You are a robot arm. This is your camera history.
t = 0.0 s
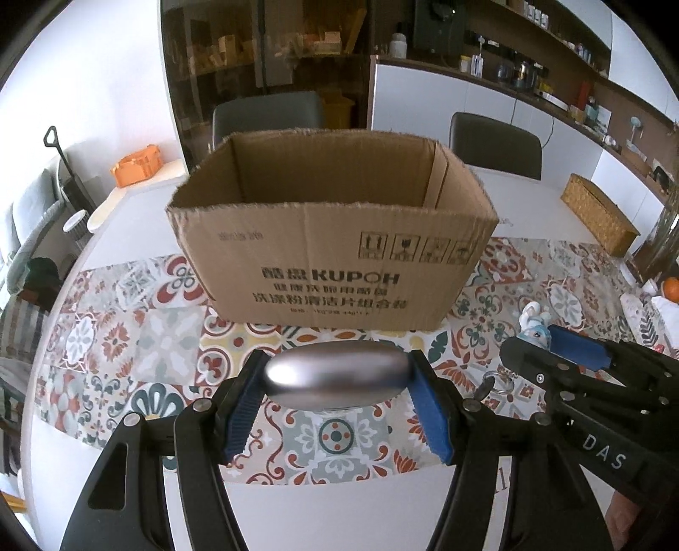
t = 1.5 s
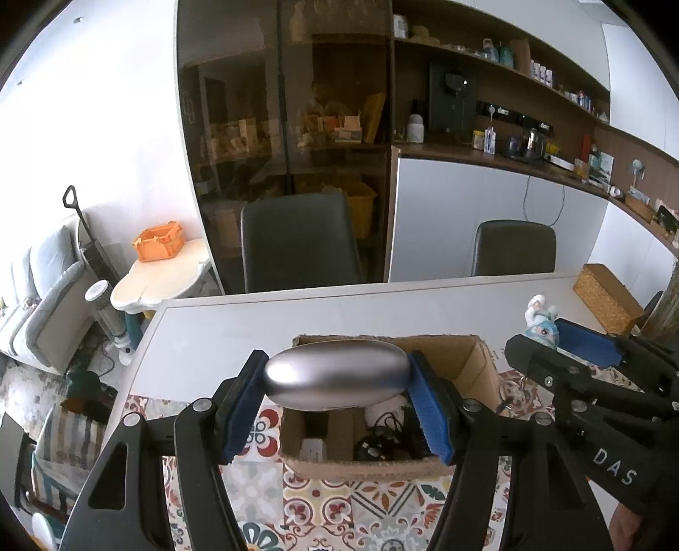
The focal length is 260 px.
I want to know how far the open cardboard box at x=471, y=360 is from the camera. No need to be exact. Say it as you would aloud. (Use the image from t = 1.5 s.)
Thirty centimetres
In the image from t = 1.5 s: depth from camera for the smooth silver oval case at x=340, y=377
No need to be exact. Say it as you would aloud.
Nine centimetres
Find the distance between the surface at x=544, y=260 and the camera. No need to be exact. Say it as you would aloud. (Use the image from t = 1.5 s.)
Sixty-six centimetres
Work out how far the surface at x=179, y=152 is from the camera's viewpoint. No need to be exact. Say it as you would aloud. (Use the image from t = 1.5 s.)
One hundred twelve centimetres
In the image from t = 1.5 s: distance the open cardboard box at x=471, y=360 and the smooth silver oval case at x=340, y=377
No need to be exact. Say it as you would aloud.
Twenty-eight centimetres
